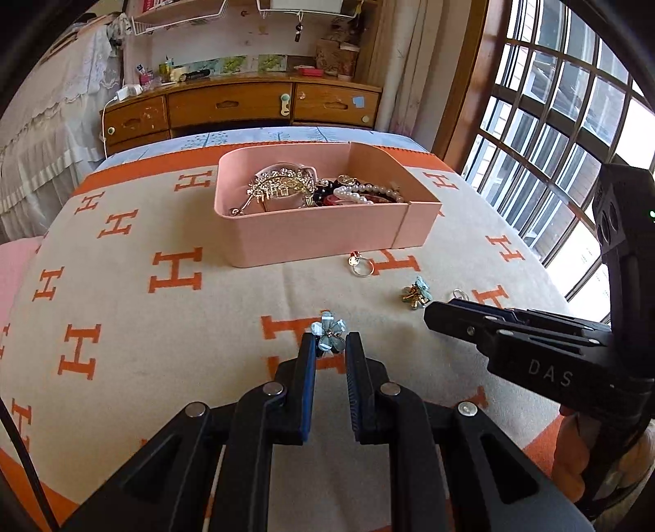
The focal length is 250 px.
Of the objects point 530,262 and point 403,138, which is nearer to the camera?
point 530,262

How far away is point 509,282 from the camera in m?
0.211

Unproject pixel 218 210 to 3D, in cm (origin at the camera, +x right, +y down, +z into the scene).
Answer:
(-7.4, -4.7, 15.9)

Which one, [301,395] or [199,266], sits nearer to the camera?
[301,395]

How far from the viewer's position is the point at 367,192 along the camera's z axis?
9.84 inches

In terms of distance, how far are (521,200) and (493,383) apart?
1.551 m

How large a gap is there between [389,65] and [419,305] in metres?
0.986

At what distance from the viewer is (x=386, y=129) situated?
0.901 m

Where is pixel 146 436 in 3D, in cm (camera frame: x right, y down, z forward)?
(-10.2, 9.0, 9.3)

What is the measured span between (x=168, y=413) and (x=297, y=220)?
14.6 centimetres

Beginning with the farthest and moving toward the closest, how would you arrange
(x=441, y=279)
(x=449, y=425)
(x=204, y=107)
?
(x=204, y=107), (x=441, y=279), (x=449, y=425)

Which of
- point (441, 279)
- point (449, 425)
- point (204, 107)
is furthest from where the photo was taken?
point (204, 107)

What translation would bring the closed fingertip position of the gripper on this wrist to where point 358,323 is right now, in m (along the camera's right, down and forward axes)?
(0.022, -0.005, 0.033)

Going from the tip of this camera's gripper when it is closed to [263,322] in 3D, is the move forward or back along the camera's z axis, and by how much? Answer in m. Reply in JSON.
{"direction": "forward", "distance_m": 0.025}

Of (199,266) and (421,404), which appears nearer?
(421,404)

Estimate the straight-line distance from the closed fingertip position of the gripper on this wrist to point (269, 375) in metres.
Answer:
0.038

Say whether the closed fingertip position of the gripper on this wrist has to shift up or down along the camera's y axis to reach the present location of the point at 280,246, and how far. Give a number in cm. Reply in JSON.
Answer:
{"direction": "up", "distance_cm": 5.7}

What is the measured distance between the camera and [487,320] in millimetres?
111

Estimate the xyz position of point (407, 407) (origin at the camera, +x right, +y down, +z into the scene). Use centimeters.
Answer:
(2.6, 4.1, 6.8)

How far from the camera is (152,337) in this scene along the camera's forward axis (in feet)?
0.442

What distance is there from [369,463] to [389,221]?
0.168m

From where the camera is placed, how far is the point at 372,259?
20.3 centimetres

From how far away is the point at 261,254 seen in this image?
0.177 metres

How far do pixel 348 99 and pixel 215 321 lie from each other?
0.976 meters

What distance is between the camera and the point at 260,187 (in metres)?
0.200

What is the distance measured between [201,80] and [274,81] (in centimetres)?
39.3

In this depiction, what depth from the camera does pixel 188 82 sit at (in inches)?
29.59
